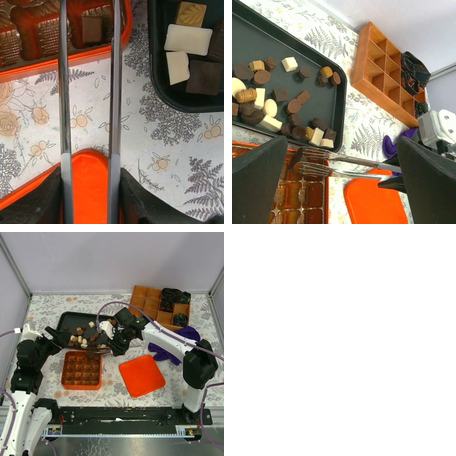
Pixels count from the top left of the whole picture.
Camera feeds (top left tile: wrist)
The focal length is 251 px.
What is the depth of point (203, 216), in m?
0.267
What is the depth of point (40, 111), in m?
0.261
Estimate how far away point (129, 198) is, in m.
0.098
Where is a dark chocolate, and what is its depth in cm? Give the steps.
Pixel: (92, 30)
Opposite edges: (82, 30), (102, 30)
Apparent size = 102 - 82 = 20 px
Physical size ≈ 1.6 cm
Distance from the camera = focal length · physical size / apparent size = 251 · 1.6 / 20 = 20.1 cm
